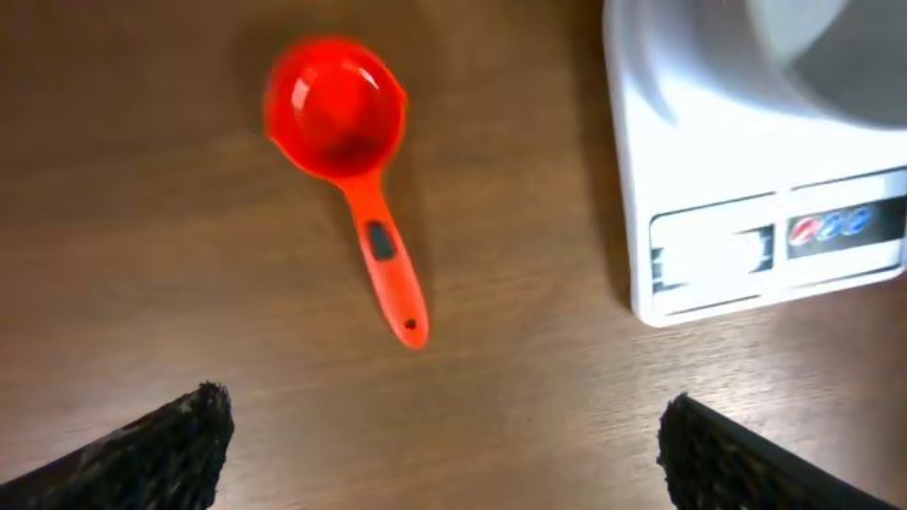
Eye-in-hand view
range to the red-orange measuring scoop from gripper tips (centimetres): 17.3
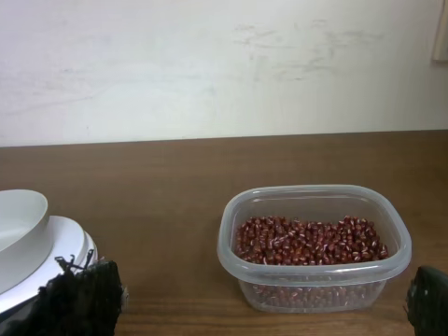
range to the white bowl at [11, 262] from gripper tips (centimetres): 26.2
